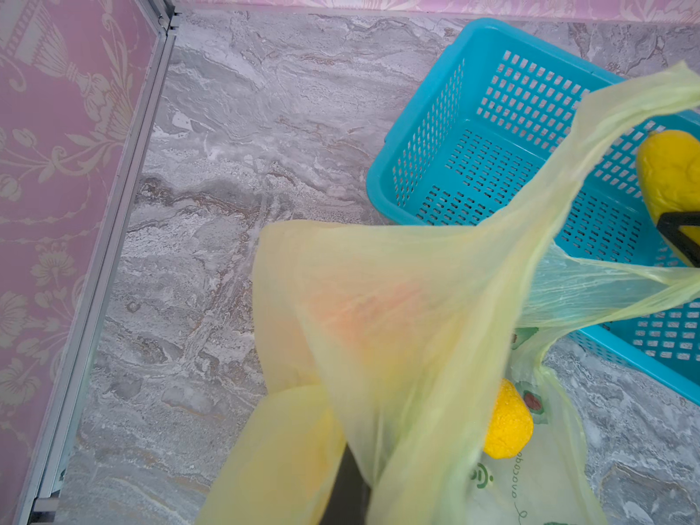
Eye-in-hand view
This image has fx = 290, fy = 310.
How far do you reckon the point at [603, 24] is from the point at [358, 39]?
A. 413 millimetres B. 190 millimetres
A
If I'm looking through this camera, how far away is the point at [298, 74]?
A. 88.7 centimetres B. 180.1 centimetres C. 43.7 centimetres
C
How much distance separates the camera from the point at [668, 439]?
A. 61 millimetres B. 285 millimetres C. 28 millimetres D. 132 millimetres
B
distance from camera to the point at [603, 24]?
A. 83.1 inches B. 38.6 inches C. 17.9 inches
C
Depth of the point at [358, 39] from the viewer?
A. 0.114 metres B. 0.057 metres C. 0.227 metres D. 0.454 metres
D
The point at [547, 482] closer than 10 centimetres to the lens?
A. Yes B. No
B
